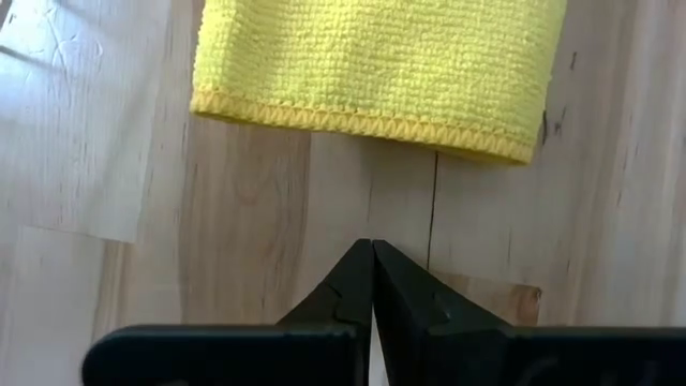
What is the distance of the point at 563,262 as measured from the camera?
98 mm

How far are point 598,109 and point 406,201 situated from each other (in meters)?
0.059

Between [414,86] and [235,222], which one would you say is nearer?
[414,86]

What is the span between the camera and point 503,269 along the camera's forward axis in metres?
0.099

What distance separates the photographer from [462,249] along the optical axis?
0.100 meters

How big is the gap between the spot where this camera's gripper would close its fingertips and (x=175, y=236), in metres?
0.064

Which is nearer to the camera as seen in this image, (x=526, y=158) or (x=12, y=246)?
(x=526, y=158)

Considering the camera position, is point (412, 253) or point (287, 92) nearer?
point (287, 92)

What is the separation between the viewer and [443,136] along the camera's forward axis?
0.075 metres

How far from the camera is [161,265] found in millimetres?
110

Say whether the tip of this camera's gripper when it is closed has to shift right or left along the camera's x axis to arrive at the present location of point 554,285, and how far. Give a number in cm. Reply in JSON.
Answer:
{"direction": "right", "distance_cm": 4.9}

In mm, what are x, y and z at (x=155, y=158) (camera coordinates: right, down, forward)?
(-60, -12, 110)

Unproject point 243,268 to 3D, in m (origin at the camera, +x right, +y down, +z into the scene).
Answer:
(-0.032, 0.022, 0.108)

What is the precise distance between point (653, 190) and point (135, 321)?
0.523 feet

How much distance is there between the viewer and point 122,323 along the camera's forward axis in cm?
11.1

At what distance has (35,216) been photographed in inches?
4.49

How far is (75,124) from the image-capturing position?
0.369 feet

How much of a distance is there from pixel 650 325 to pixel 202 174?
0.451ft

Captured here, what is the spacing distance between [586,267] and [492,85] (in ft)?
0.202

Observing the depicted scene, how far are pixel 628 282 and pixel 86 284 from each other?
0.541 feet

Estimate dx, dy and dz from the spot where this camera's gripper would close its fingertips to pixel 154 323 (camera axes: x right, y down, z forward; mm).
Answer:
(-72, 22, 1)

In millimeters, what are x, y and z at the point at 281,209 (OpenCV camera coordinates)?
(-20, 4, 107)

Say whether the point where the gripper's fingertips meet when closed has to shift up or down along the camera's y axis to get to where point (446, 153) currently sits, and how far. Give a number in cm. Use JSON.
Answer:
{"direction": "up", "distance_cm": 3.1}

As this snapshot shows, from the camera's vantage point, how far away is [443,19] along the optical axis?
0.076 m

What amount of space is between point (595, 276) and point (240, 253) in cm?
10.4
